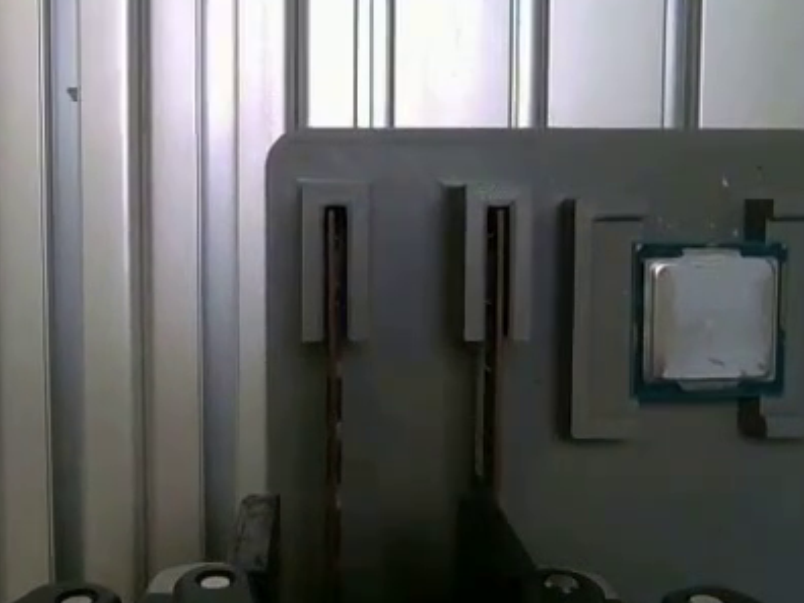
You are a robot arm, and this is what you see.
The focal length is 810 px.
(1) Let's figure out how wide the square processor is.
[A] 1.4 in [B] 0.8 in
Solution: A
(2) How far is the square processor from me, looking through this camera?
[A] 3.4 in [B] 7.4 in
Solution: B
